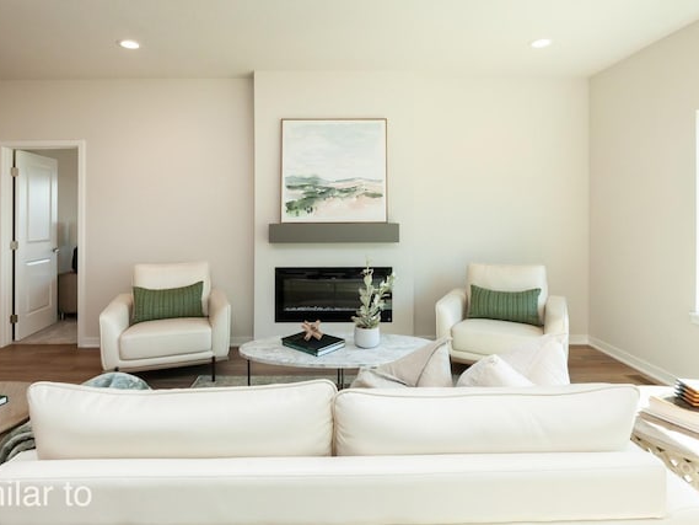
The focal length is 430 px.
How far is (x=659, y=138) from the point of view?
3.41 metres

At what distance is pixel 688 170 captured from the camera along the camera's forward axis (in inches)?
124

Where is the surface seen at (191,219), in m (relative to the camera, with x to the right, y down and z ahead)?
(-1.57, -0.43, 4.23)

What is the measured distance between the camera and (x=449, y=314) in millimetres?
3434

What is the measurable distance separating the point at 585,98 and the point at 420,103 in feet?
5.28

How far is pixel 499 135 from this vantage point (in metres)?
4.33

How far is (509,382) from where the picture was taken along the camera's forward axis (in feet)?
3.91

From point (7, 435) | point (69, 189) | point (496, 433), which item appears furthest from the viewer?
point (69, 189)

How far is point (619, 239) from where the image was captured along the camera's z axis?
3908 mm

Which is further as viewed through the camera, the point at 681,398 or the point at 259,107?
the point at 259,107

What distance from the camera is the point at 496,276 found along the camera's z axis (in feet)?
12.4

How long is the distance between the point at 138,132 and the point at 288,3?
7.32 ft

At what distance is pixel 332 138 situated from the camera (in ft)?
13.3

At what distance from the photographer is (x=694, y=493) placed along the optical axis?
1.01m

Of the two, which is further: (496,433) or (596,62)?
(596,62)

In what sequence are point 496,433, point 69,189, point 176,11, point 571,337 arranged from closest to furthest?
point 496,433
point 176,11
point 571,337
point 69,189

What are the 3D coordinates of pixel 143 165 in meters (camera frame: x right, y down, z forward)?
(-2.04, -0.96, 4.20)

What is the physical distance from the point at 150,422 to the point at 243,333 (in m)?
3.43

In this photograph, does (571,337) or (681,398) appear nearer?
(681,398)

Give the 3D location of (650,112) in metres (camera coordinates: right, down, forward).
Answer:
(2.37, -1.18, 3.49)

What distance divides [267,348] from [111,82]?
3.27m

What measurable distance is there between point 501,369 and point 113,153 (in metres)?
4.26

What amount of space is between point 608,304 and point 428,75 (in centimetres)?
274
